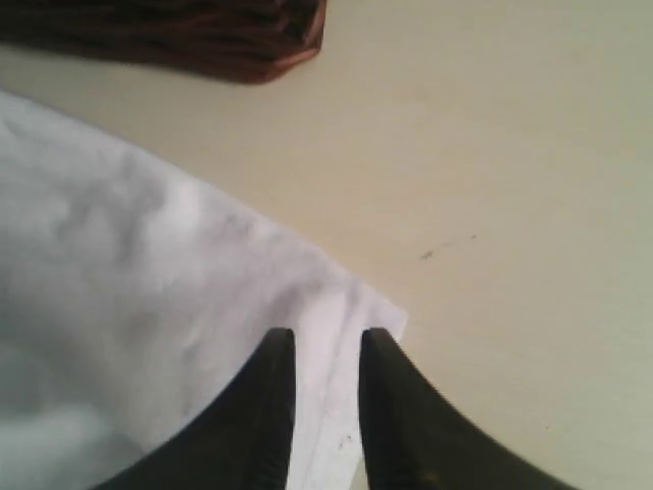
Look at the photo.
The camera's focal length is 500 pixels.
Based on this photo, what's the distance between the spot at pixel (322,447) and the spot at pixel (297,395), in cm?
2 cm.

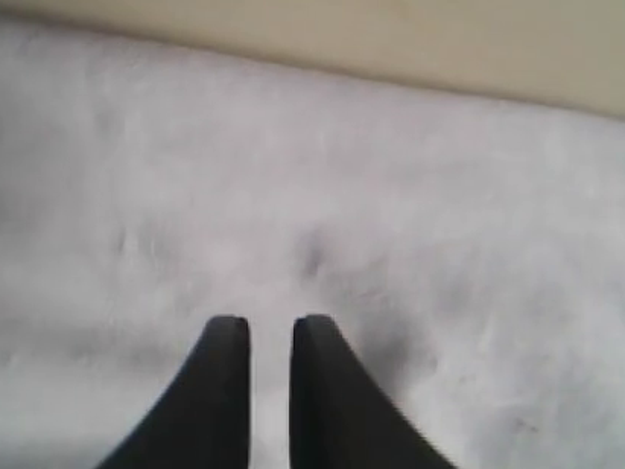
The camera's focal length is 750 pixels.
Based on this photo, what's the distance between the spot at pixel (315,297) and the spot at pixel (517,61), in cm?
7 cm.

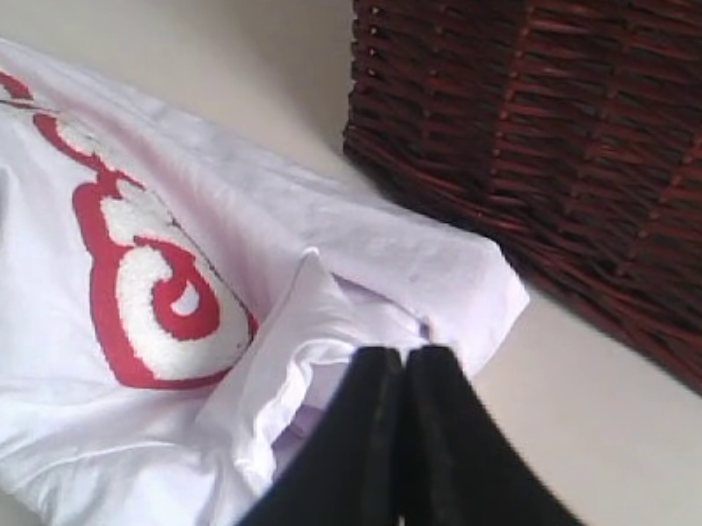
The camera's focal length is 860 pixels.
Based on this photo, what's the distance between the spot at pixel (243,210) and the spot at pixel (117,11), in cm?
24 cm.

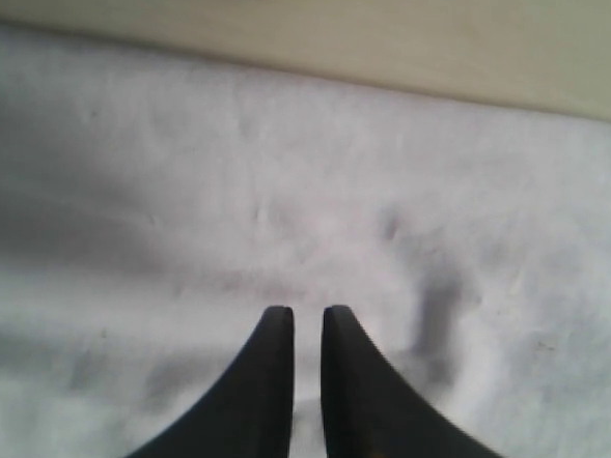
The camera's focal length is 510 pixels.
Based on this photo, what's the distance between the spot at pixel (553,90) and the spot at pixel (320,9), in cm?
8 cm.

